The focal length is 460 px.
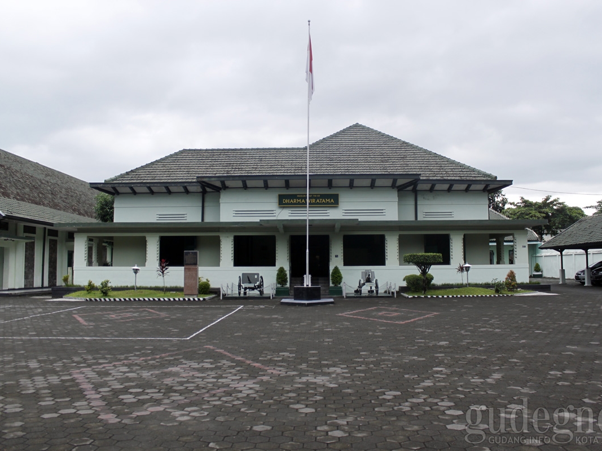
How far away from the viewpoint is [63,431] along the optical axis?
14.0 feet

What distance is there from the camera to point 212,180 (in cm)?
2318

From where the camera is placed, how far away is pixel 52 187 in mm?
30225

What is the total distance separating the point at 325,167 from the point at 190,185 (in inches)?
283

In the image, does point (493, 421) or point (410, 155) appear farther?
point (410, 155)

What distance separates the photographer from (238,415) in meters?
4.72

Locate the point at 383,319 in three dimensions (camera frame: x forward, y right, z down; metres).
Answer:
(12.50, 2.25, 2.56)

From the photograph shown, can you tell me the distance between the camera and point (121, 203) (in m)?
25.2

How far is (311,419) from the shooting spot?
4.58m

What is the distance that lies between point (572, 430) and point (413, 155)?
23181 mm

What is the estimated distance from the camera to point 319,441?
4013 mm

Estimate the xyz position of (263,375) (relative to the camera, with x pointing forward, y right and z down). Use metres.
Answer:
(6.38, -0.52, 2.08)

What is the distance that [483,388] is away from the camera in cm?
562

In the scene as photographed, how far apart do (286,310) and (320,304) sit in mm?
2571

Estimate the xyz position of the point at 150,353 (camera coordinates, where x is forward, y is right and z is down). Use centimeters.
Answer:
(796, -260, 222)

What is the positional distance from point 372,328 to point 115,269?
15728 mm

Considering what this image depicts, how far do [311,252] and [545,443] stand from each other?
20700mm

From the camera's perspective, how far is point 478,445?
392 centimetres

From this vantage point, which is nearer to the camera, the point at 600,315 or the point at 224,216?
the point at 600,315

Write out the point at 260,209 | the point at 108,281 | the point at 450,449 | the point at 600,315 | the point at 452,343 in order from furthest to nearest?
the point at 260,209, the point at 108,281, the point at 600,315, the point at 452,343, the point at 450,449

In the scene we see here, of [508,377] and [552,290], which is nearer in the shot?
[508,377]

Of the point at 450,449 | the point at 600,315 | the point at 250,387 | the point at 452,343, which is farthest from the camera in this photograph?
the point at 600,315

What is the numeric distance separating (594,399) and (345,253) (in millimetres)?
19538
